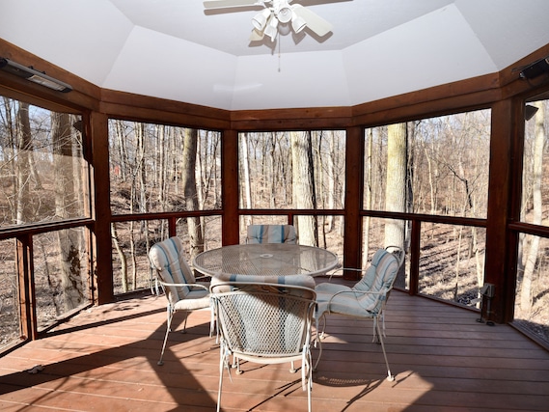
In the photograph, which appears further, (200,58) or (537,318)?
(200,58)

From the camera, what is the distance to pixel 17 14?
2272 millimetres

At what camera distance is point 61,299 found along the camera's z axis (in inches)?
128

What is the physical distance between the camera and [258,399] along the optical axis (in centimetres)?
203

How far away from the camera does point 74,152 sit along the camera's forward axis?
11.1 ft

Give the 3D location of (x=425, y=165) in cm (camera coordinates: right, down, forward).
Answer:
(205, -55, 416)

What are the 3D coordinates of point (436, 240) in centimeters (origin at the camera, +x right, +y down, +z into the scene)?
(220, 47, 417)

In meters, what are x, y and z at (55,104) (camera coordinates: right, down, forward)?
(-2.33, -1.08, 3.13)

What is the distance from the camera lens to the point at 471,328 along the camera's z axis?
3.19 meters

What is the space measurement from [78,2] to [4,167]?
160cm

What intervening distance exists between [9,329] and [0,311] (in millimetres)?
207

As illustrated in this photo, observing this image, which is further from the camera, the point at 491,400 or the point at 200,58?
the point at 200,58

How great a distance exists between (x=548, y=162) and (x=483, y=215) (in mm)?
870

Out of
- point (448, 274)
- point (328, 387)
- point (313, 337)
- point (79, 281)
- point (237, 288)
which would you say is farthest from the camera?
point (448, 274)

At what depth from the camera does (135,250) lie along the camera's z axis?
4.63 metres

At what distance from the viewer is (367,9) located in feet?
9.85

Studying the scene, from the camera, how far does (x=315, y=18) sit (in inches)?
95.4

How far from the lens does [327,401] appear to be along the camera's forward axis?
79.7 inches

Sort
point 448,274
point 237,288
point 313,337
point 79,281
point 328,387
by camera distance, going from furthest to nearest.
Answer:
point 448,274
point 79,281
point 313,337
point 328,387
point 237,288

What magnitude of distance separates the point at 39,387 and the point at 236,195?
3.20 metres

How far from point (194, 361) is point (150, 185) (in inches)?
115

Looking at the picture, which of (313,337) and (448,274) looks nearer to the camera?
(313,337)

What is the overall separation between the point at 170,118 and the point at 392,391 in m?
3.87
